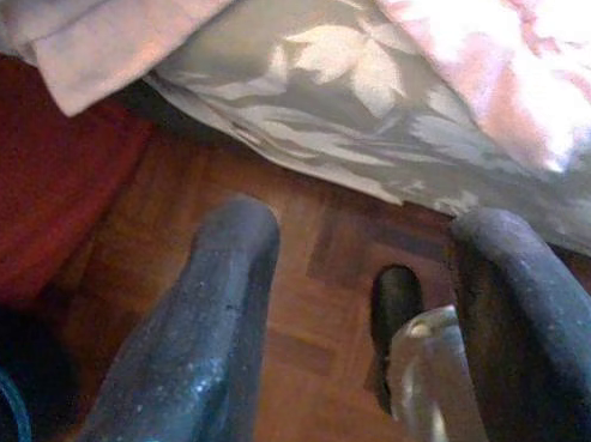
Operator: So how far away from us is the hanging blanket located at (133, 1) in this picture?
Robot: 27.4 cm
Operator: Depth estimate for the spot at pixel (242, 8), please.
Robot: 28.1 cm
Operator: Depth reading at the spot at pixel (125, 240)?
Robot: 69.2 cm
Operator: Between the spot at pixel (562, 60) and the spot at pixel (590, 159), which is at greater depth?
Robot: the spot at pixel (590, 159)
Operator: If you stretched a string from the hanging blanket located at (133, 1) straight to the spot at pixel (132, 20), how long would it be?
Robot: 1.1 cm
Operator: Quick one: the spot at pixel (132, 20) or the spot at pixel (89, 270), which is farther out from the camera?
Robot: the spot at pixel (89, 270)
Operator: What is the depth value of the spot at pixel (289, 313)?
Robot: 67.1 cm
